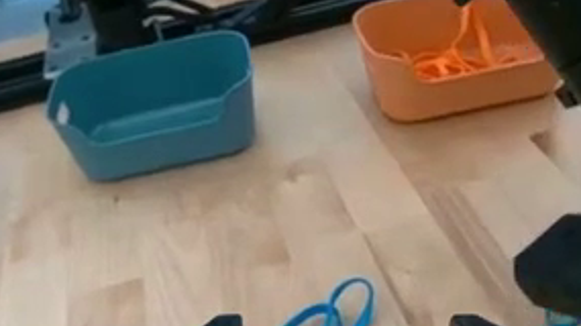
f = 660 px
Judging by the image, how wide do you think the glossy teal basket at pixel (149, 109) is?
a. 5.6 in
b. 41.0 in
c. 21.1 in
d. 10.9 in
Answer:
a
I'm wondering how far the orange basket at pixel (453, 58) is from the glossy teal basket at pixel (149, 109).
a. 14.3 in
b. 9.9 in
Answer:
b
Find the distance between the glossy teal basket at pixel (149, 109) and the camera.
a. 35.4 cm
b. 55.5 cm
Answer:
b
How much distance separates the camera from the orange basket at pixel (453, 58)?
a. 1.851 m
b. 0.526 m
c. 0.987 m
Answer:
b
